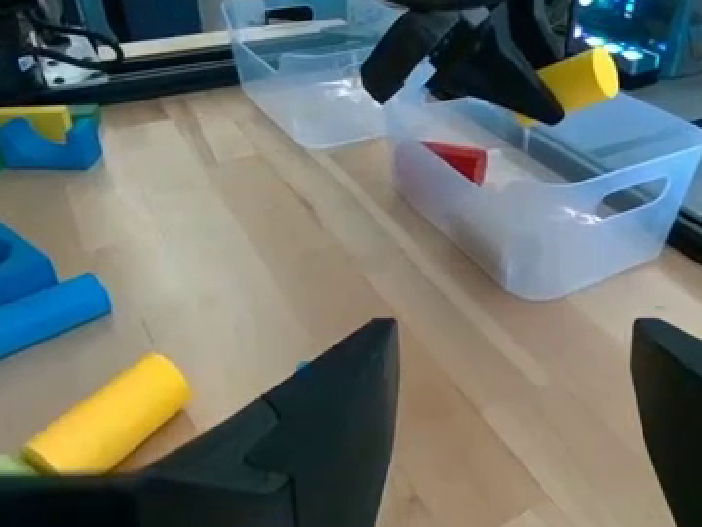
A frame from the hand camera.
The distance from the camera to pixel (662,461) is 8.9 centimeters.
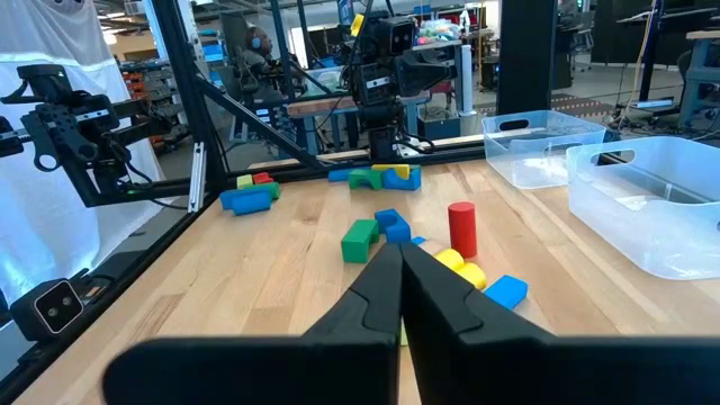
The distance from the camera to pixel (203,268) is 48.2 centimeters.
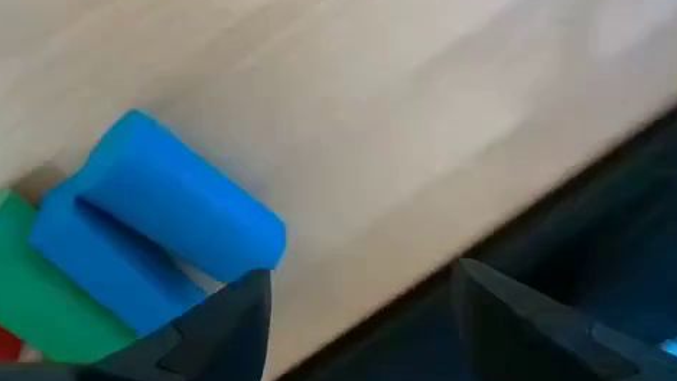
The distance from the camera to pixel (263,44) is 15.3 centimeters.
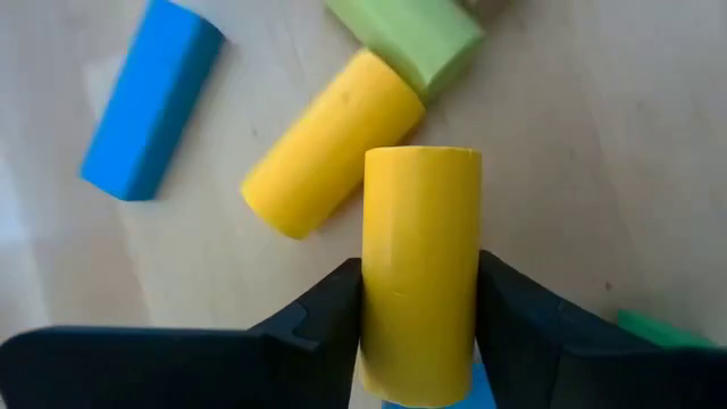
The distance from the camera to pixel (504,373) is 7.8 centimeters.
